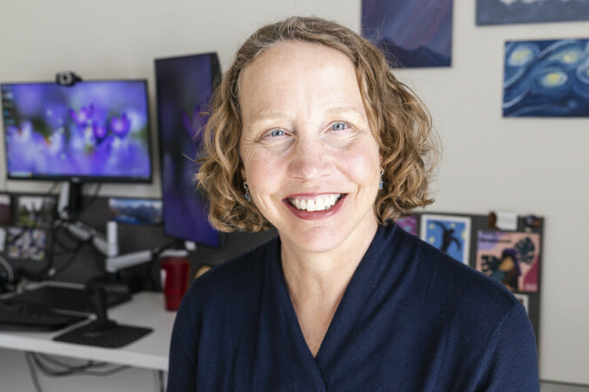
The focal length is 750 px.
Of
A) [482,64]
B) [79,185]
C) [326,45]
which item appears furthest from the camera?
[79,185]

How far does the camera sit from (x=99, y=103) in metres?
2.67

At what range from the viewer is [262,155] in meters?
1.21

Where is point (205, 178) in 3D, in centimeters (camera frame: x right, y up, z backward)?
(-16, 3, -136)

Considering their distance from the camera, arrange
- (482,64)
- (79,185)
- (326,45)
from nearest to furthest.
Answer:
(326,45)
(482,64)
(79,185)

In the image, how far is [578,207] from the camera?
2263mm

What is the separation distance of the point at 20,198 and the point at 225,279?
6.24 feet

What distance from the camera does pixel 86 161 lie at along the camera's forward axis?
2734mm

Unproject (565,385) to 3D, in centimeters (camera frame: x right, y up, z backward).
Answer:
(79, -56, -226)

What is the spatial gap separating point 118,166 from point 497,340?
6.19 ft

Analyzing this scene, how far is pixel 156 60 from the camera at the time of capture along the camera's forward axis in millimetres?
2423

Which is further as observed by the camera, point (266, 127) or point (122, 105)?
point (122, 105)

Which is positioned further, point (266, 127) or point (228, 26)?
point (228, 26)

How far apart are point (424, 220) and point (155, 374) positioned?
119 cm

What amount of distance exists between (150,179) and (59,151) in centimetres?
40

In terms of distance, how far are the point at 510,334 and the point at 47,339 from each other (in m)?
1.53

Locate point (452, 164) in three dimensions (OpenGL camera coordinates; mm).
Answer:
(490, 97, -2382)

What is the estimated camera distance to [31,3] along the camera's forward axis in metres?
2.91

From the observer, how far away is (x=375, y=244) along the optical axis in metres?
1.23

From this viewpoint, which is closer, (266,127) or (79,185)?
(266,127)

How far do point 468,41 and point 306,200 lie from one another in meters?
1.34

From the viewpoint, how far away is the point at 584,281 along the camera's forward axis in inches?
89.4

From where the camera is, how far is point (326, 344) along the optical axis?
119cm
